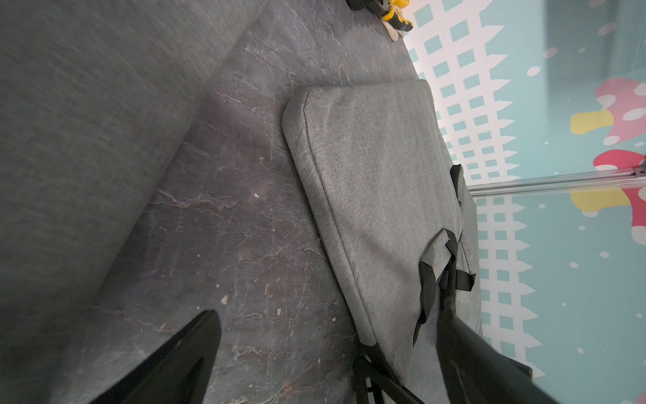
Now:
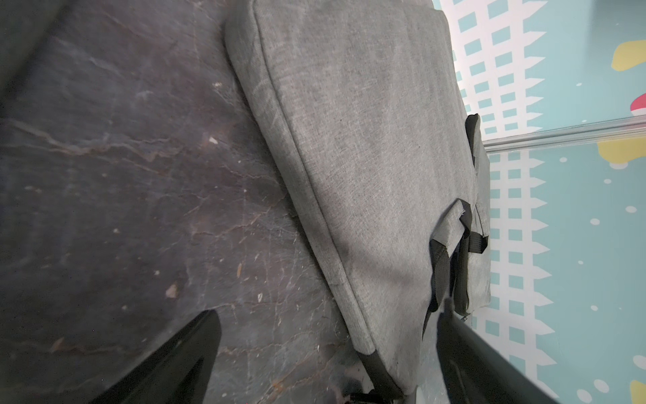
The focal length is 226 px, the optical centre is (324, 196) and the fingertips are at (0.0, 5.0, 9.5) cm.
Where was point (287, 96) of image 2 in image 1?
[320, 159]
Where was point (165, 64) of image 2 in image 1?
[233, 149]
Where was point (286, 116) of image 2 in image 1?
[318, 171]
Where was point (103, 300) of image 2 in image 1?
[187, 301]
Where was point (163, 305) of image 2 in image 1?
[219, 309]
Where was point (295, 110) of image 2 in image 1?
[324, 167]
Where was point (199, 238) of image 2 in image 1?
[243, 263]
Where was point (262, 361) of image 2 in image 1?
[278, 364]
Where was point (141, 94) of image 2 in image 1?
[219, 168]
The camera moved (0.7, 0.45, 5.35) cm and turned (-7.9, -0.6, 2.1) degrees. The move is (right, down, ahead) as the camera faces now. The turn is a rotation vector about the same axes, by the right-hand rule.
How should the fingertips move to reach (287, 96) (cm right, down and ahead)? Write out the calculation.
In image 1: (320, 159)
Lens distortion: small, but non-square pixels can throw off triangulation
Estimated depth ≈ 11.3 cm
Right of the camera ≈ -1.9 cm
Down from the camera ≈ -4.7 cm
From the fingertips = (right, down, depth) − fingertips = (-1.9, -4.7, 11.3) − (0.0, 5.0, 9.5) = (-1.9, -9.7, 1.8) cm
Between the fingers? no
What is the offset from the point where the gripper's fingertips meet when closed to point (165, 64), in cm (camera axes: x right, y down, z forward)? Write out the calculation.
In image 1: (233, 149)
Lens distortion: small
Without the rotation = (233, 149) rotated by (7.9, 0.6, -2.1) degrees = (230, 119)
Shift in x = 230 − 165 = 65 px
Pixels from centre = 230 − 324 = -94 px
Depth = (focal length × move right − pixels from centre × move ahead) / shift = (226 × 0.7 − (-94) × 5.35) / 65 = (158.2 − (-502.9)) / 65 = 661.1 / 65 = 10.2 cm
Right of the camera ≈ -7.2 cm
Down from the camera ≈ -5.6 cm
From the fingertips = (right, down, depth) − fingertips = (-7.2, -5.6, 10.2) − (0.0, 5.0, 9.5) = (-7.2, -10.6, 0.7) cm
Between the fingers? no
